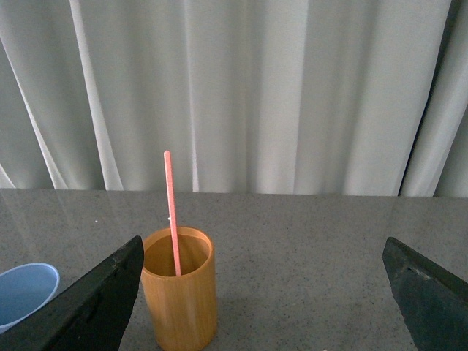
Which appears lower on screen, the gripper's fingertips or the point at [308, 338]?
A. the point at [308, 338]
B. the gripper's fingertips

A

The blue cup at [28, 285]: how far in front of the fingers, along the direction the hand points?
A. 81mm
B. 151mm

B

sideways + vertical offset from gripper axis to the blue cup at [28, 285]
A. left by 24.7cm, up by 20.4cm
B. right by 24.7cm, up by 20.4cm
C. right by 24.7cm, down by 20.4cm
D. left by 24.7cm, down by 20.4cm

D

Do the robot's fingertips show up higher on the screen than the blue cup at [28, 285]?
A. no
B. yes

B

